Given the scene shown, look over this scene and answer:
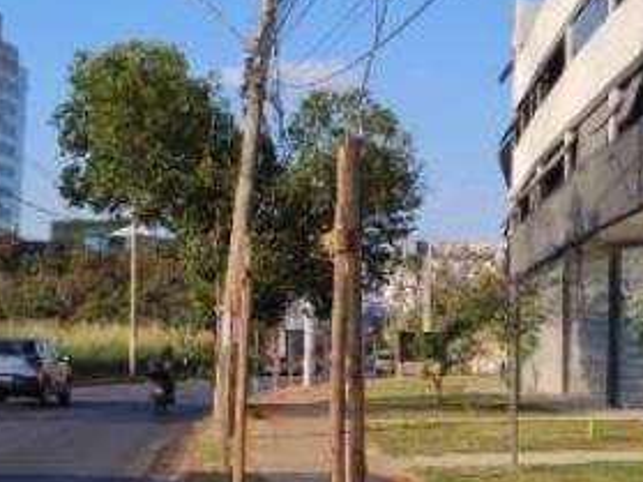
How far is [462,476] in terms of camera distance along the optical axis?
57.0 feet

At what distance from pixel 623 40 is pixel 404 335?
1305 inches

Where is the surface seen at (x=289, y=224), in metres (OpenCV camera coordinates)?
(-0.69, -0.34, 32.44)

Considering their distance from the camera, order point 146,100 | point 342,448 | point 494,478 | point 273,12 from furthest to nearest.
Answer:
1. point 146,100
2. point 273,12
3. point 494,478
4. point 342,448

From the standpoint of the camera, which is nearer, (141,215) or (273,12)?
(273,12)

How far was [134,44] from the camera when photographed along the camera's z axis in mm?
31098

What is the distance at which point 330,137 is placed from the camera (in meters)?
33.0

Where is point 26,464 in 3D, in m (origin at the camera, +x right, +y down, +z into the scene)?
(-3.82, 2.90, 19.79)

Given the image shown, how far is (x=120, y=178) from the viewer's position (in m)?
31.2

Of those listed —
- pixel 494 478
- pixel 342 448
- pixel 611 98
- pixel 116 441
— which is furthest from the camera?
pixel 611 98

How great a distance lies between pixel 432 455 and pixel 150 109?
1244 centimetres

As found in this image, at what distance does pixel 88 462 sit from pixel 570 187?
2124 cm

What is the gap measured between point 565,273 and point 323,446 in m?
21.5

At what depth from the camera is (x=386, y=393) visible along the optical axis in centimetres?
4585

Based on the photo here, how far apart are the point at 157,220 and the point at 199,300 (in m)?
2.97

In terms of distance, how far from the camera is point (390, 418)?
30.3 meters

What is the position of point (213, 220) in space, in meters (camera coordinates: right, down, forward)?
(-2.26, -0.43, 31.92)

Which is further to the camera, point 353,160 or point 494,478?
point 494,478

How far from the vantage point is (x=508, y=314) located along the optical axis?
81.3ft

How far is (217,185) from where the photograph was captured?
3116 centimetres

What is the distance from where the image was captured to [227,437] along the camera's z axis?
19316mm

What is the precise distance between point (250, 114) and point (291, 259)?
10.7 metres
